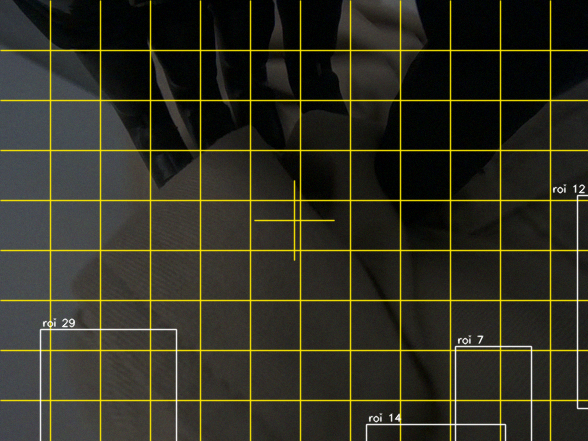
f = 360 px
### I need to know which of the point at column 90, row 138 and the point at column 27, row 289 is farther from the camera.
The point at column 90, row 138.

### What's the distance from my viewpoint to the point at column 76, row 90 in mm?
458 mm.

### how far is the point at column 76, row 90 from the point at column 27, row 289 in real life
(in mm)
278 mm.

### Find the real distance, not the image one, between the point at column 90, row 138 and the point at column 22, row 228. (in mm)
143 mm.

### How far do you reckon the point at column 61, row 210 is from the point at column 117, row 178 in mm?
76 mm.

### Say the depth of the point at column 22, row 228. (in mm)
329 mm.

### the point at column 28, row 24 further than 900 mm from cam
No.

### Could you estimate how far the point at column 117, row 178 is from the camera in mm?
409 mm.

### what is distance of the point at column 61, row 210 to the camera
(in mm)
348 mm.

